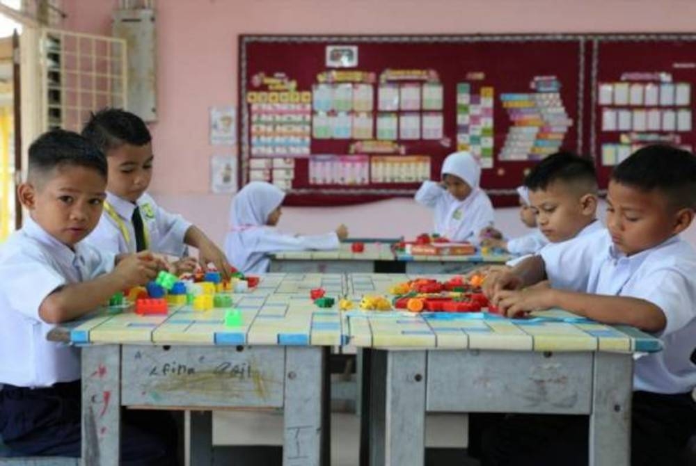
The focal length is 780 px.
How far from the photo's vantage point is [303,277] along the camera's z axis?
2.71 meters

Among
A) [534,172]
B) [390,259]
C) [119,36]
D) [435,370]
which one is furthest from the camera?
[119,36]

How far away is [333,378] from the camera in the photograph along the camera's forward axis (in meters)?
4.15

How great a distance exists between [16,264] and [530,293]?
3.80ft

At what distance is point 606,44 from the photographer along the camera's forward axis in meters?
6.22

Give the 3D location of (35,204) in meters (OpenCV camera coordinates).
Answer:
(-0.76, -0.07, 1.89)

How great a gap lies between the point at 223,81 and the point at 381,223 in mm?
1720

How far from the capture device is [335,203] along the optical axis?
630 centimetres

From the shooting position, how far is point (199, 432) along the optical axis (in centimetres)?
253

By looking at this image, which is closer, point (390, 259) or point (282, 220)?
point (390, 259)

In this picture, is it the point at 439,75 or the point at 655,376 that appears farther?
the point at 439,75

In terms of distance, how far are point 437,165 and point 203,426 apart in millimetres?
4121

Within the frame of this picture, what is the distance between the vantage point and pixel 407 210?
250 inches

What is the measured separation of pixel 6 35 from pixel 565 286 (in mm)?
5050

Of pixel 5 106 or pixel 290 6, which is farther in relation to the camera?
pixel 5 106

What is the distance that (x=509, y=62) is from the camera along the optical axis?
625cm

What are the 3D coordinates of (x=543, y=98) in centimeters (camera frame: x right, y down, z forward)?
(157, -109, 627)

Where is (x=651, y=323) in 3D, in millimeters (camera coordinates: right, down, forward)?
(645, 193, 1653)

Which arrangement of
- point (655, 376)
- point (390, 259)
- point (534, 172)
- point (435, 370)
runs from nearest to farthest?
point (435, 370) → point (655, 376) → point (534, 172) → point (390, 259)

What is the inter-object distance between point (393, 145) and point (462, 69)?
0.82 metres

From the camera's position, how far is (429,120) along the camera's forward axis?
6.30 m

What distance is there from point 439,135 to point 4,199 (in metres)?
4.92

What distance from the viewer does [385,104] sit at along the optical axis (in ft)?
20.6
